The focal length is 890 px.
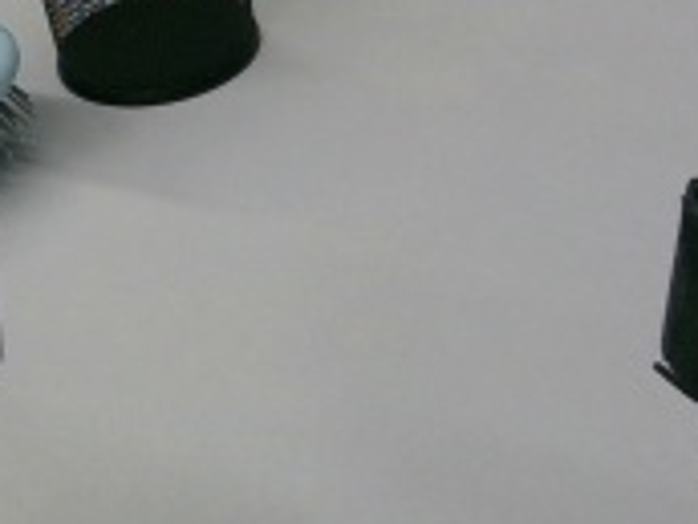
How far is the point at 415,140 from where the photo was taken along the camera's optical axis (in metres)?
0.294

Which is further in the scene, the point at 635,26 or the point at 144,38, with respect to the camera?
the point at 635,26

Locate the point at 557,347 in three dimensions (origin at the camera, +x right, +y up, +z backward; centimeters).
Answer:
(5.1, -2.0, -22.8)

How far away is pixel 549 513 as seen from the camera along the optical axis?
0.642 feet

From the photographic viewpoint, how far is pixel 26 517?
0.198m

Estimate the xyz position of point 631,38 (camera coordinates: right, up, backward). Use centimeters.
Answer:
(10.4, 8.3, -33.3)

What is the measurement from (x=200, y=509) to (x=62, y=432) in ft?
0.138

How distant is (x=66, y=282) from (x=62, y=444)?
2.26 inches

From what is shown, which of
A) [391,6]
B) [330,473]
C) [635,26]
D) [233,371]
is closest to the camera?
[330,473]

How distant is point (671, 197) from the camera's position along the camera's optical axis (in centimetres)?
26.6

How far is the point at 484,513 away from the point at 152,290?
4.27 inches

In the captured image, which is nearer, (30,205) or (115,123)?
(30,205)

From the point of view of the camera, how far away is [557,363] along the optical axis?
0.735 feet

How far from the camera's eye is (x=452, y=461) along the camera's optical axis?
20.6 centimetres

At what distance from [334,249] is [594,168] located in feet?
0.282

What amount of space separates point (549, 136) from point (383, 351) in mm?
105

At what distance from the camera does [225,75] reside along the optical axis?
0.327m

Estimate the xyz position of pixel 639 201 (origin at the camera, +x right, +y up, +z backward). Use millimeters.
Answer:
(83, 18, -266)

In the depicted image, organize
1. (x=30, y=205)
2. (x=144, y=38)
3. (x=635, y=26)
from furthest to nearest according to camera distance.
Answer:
(x=635, y=26)
(x=144, y=38)
(x=30, y=205)

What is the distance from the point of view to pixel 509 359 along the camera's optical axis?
22.6cm

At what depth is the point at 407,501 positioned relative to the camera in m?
0.199
